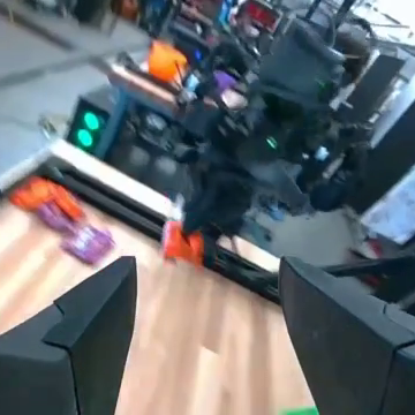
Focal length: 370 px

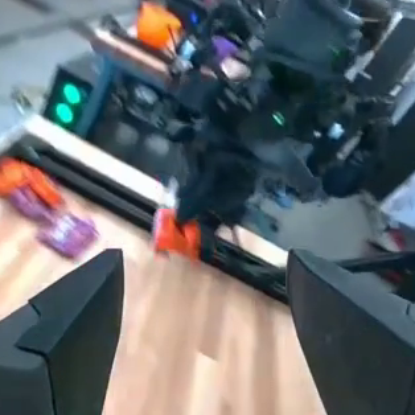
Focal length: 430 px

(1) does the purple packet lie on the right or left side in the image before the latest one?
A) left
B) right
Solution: A
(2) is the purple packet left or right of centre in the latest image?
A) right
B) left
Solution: B
